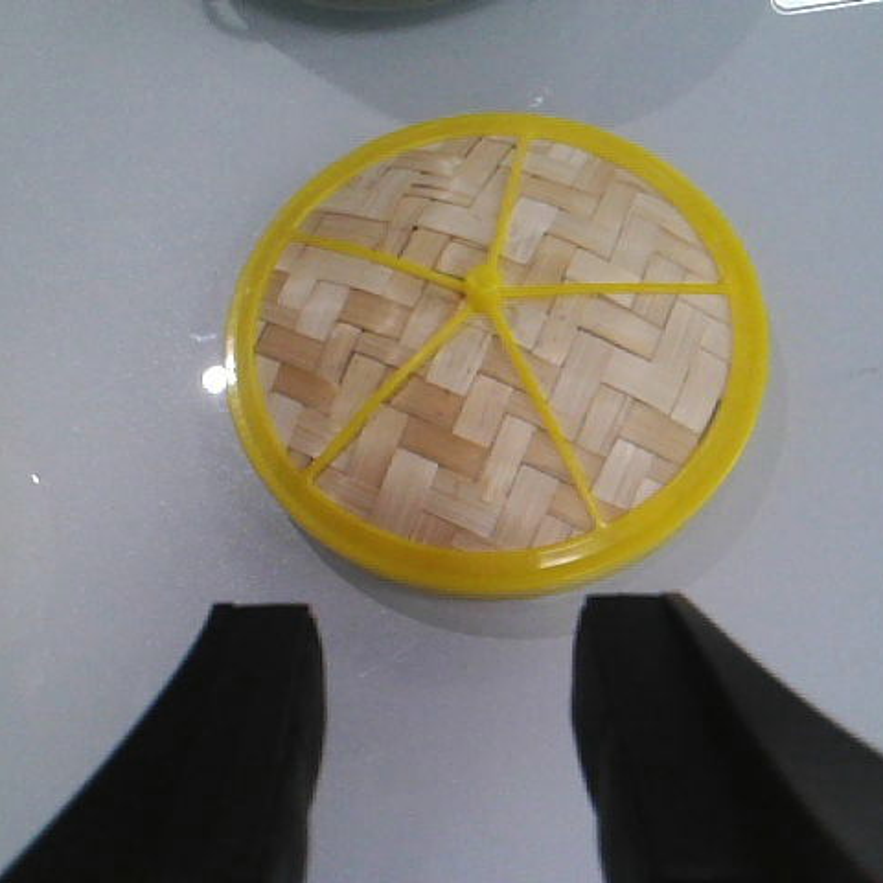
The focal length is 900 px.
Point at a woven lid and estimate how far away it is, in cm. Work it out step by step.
Pixel: (497, 326)
Edges: (229, 355), (766, 355)
Span in the image = 766 - 229 = 537 px
Actual span ≈ 21.9 cm
Depth = focal length * actual span / span in the image = 900 * 21.9 / 537 = 36.7 cm
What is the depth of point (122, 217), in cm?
44.1
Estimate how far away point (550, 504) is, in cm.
33.9
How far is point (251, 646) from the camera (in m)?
0.094
